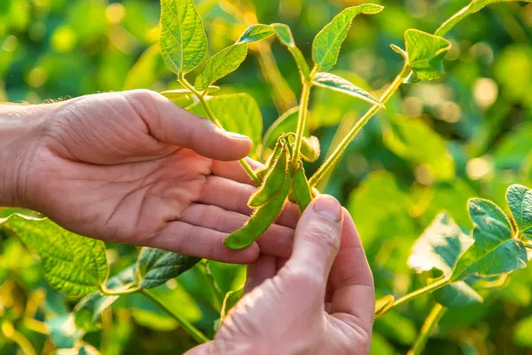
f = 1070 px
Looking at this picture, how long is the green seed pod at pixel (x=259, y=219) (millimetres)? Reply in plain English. The longest side of the green seed pod at pixel (x=259, y=219) is approximately 50 millimetres.
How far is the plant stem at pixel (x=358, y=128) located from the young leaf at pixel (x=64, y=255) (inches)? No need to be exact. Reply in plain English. Going straight from the plant stem at pixel (x=358, y=128) to the young leaf at pixel (x=64, y=255) covers 8 inches.
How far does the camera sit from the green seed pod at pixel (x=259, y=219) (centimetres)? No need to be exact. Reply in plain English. The estimated depth of the green seed pod at pixel (x=259, y=219) from the camera is 59 centimetres.
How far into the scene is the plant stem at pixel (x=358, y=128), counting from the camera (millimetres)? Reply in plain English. Seen from the camera, the plant stem at pixel (x=358, y=128) lies at a depth of 579 millimetres.
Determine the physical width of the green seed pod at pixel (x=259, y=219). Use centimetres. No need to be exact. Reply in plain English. The breadth of the green seed pod at pixel (x=259, y=219) is about 1 centimetre.
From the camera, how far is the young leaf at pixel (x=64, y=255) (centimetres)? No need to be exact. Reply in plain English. Measured from the camera, the young leaf at pixel (x=64, y=255) is 64 centimetres away.
